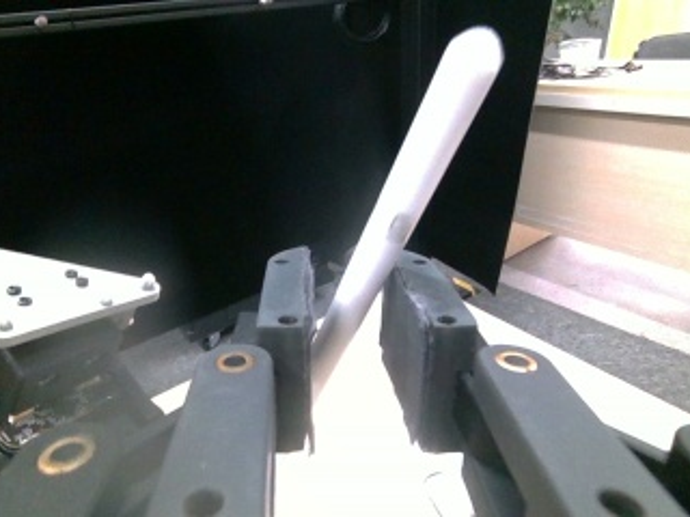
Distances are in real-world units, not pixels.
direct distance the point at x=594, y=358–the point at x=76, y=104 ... 1.59 metres
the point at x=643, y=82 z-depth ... 1.45 metres
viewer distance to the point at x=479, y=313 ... 0.60 metres
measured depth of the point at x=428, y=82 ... 1.50 metres
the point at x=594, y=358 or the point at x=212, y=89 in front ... The point at x=212, y=89
